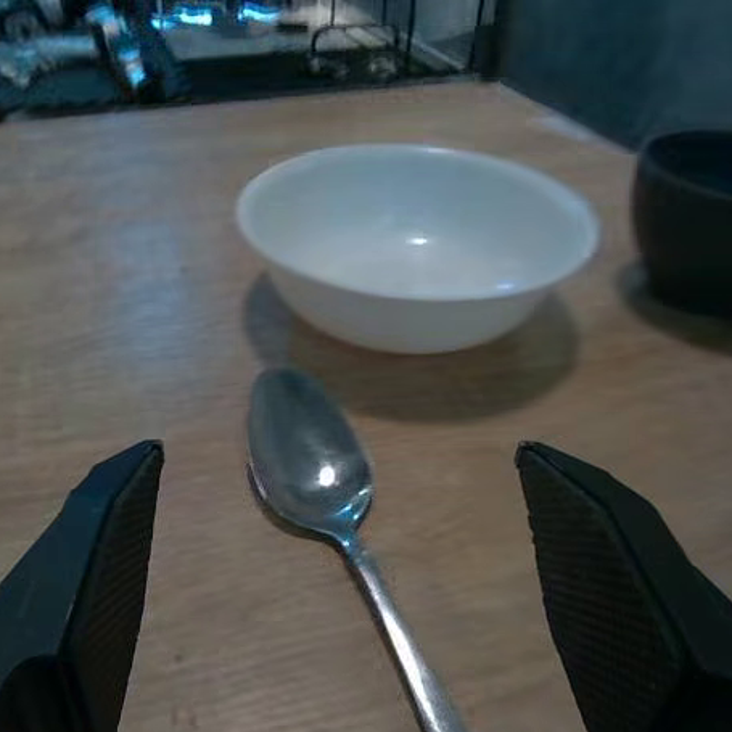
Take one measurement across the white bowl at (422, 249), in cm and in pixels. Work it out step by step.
Actual span: about 13.5 cm
Endpoints: (251, 249), (597, 249)
Span in the image = 597 - 251 = 346 px
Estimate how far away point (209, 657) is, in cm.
16.3
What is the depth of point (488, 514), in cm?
19.7
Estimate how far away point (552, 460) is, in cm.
9.4
